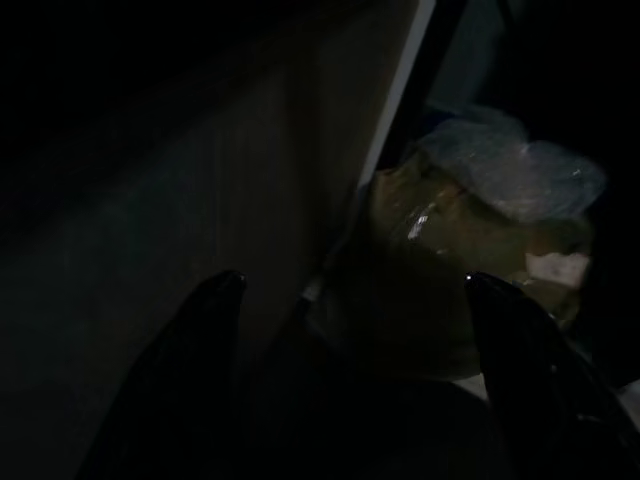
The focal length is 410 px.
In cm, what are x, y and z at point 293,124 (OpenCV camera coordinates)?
(-3.2, -11.7, 42.5)

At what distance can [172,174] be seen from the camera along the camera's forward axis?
271mm

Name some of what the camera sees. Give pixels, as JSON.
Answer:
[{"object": "pale clear bag", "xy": [510, 175]}]

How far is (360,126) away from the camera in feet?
2.298

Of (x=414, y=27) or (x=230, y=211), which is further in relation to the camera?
(x=414, y=27)

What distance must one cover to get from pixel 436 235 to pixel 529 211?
0.181 m

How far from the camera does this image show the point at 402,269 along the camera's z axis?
2.311ft

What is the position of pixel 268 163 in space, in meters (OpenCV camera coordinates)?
(-0.056, -0.073, 0.409)

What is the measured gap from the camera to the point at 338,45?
1.454 ft

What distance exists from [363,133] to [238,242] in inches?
16.08

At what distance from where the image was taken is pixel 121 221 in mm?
244

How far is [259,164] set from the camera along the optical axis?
39.3cm

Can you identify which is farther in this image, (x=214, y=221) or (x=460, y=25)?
(x=460, y=25)

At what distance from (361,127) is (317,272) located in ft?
1.268

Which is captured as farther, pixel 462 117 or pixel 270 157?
pixel 462 117

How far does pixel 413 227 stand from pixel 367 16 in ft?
1.147

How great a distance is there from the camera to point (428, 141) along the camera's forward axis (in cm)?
83.4

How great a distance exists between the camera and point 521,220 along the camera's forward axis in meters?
0.729
